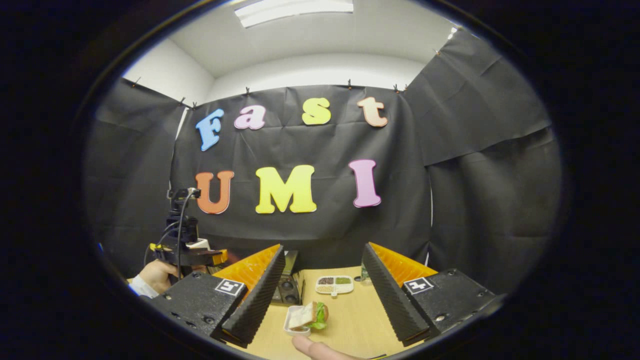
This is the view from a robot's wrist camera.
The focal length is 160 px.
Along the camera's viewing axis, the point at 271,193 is 36.6 inches out.
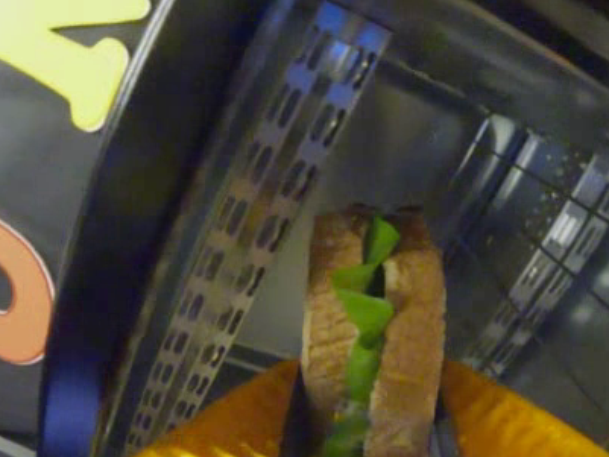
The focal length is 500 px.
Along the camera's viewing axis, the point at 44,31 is 19.6 inches out.
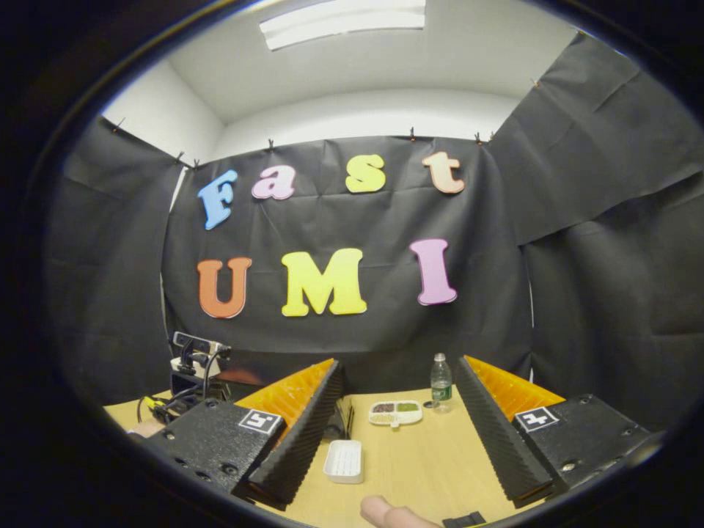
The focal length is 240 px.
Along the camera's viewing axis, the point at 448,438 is 14.6 inches out.
